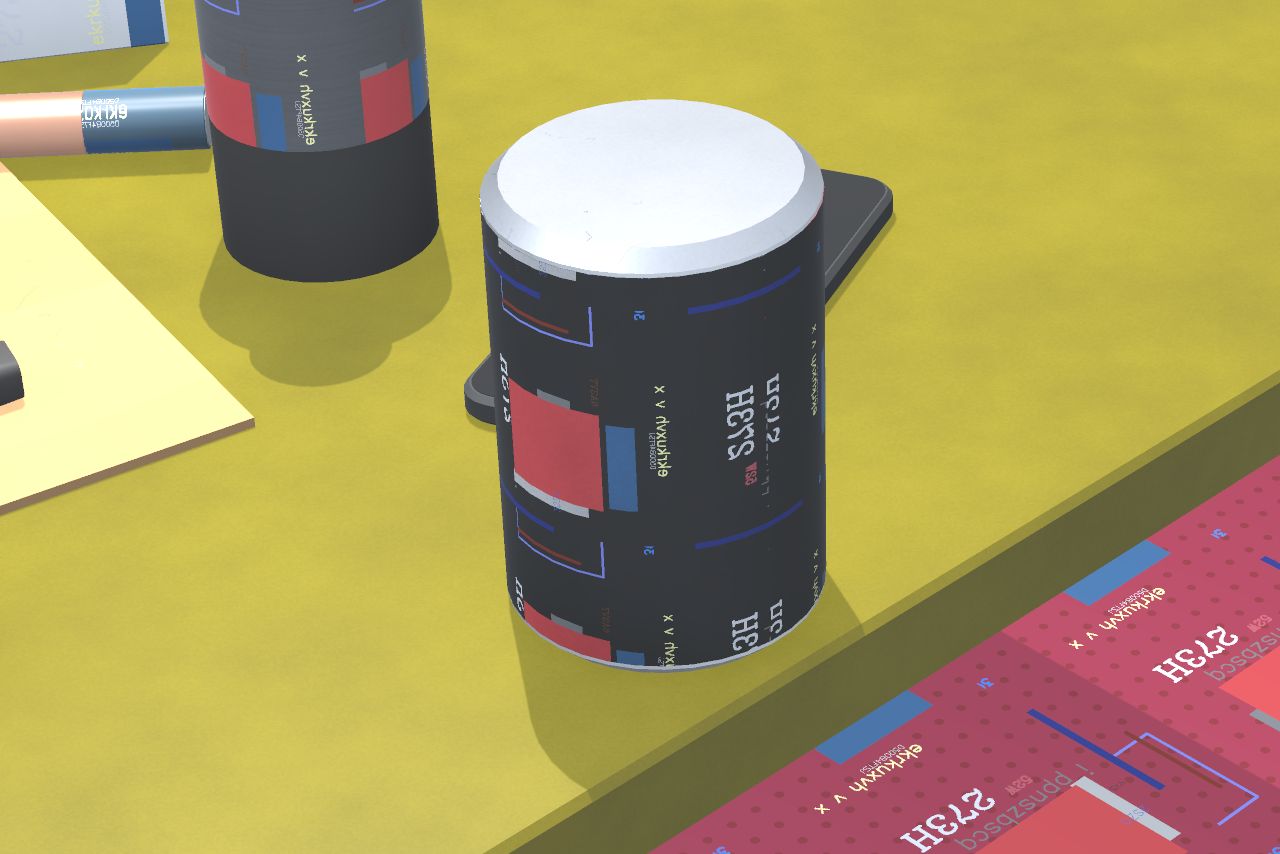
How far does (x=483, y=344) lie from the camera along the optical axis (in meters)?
0.85

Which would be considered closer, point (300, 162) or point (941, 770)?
point (300, 162)

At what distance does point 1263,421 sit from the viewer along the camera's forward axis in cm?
82.6

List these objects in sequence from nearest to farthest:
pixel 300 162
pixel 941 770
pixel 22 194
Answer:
pixel 300 162 < pixel 22 194 < pixel 941 770

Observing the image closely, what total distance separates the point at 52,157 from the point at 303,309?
0.12m

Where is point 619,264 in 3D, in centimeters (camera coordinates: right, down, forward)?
(-0.4, -3.3, 66.8)

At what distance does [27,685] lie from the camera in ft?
2.40

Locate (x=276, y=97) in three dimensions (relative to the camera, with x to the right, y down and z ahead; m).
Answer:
(-0.095, -0.086, 0.850)

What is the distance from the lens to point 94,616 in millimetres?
754

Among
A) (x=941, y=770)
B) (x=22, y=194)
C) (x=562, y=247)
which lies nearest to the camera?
(x=562, y=247)

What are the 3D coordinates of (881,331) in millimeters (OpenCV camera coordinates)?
(63, -25, 848)

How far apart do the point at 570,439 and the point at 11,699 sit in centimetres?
14.3

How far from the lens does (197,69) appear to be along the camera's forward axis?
99.0 centimetres

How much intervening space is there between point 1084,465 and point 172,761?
235mm

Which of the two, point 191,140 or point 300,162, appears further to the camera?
point 191,140

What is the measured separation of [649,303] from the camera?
0.67 m

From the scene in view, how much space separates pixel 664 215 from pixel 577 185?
0.076ft

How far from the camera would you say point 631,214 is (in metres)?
0.68

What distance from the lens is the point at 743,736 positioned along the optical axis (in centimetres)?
72.3

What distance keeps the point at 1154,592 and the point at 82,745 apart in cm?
121.3

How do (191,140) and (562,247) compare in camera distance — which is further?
(191,140)

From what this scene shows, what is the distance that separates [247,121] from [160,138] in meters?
0.08

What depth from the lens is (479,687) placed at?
727 mm
